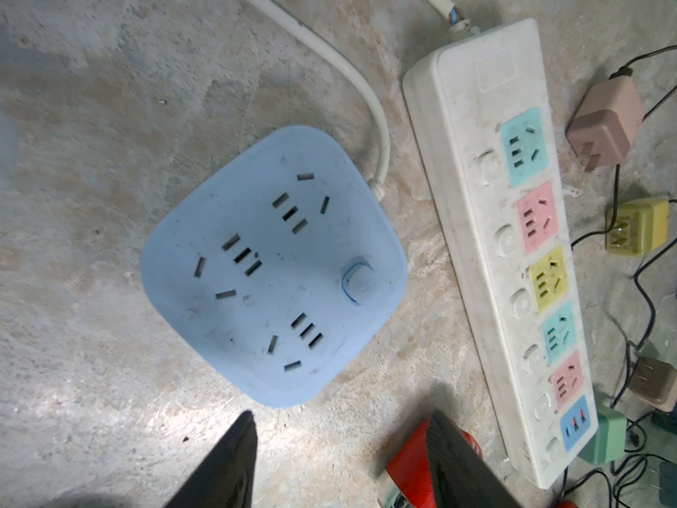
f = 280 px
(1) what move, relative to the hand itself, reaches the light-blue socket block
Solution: left: 0.027 m, up: 0.033 m, forward: 0.041 m
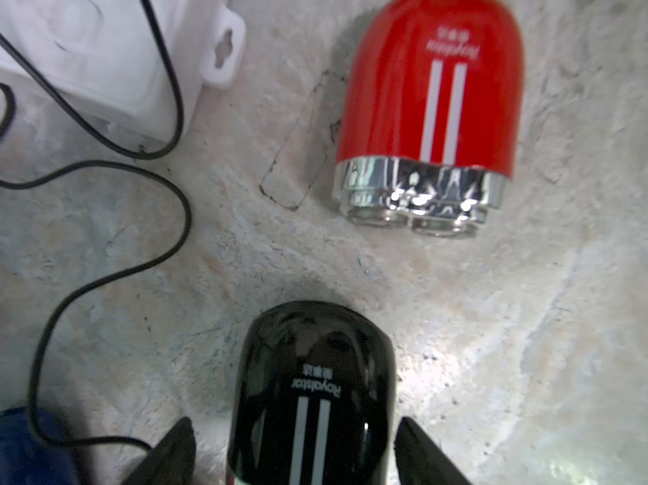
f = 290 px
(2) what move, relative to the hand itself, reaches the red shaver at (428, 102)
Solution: right: 0.040 m, up: 0.089 m, forward: 0.035 m
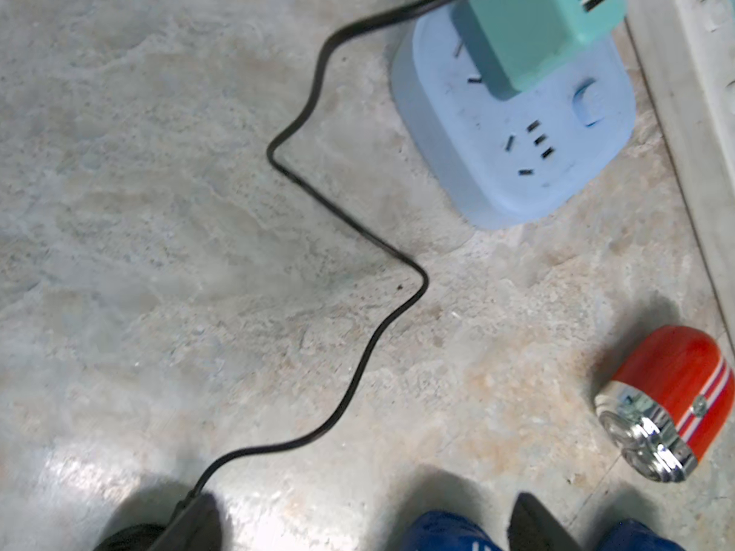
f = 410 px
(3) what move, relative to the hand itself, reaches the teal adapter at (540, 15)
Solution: right: 0.056 m, up: 0.099 m, forward: 0.089 m
